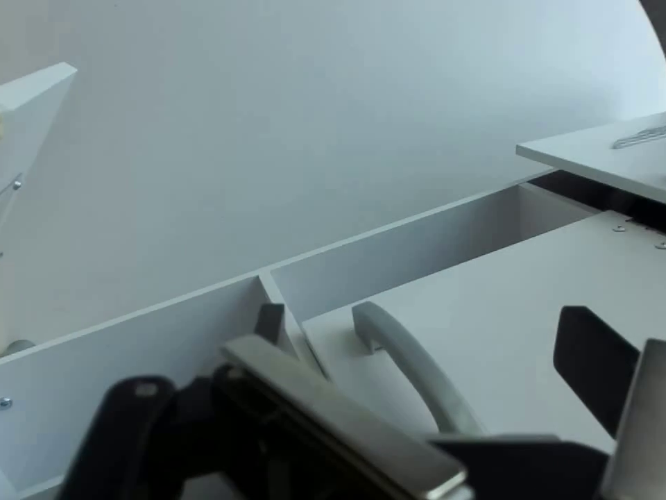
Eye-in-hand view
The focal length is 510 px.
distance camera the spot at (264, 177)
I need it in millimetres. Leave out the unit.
446
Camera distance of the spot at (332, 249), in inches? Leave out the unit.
16.4
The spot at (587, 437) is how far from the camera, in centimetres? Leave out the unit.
20.1
